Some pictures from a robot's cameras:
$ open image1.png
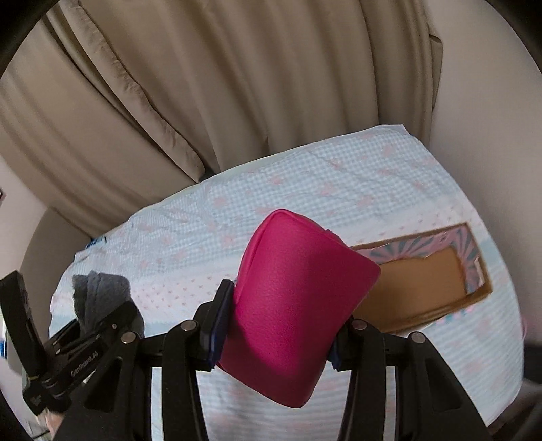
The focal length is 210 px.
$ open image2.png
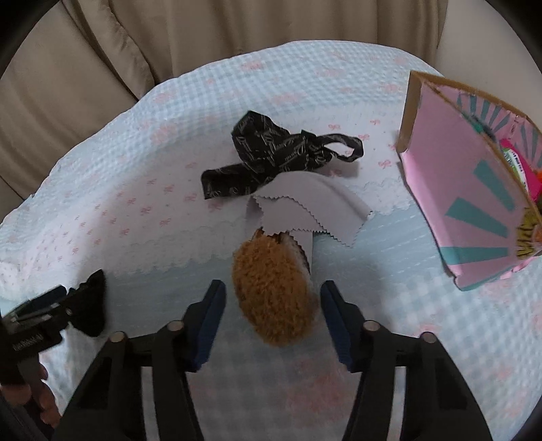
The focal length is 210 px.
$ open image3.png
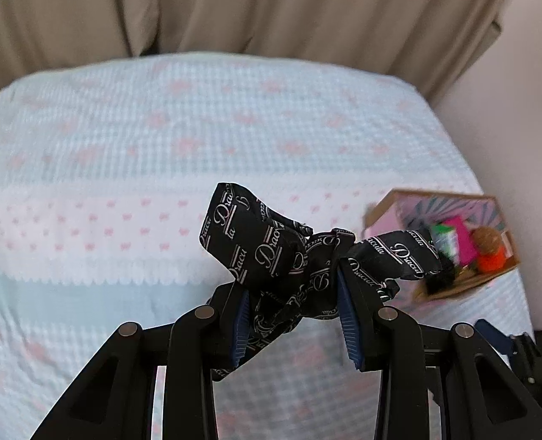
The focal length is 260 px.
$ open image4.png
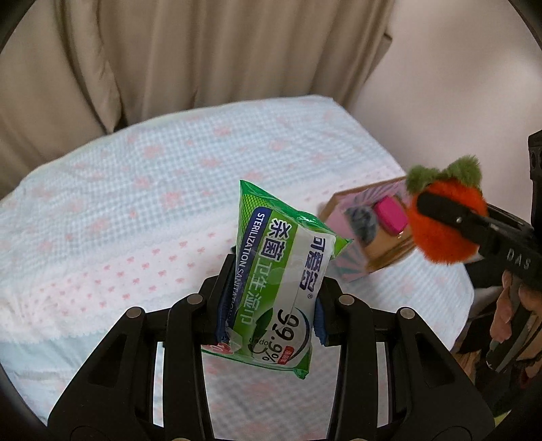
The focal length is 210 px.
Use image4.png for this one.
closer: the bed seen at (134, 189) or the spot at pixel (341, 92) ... bed seen at (134, 189)
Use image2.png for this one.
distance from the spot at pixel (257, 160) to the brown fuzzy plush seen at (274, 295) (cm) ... 12.1
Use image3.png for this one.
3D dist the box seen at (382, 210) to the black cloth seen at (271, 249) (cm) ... 34.8
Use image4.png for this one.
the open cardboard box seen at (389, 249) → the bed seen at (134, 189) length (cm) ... 68.6
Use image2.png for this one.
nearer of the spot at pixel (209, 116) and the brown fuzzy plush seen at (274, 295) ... brown fuzzy plush seen at (274, 295)
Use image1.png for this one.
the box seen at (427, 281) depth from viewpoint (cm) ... 37.0
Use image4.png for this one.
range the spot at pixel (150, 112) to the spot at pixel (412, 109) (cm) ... 100.2
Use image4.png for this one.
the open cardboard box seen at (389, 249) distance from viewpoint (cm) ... 48.0
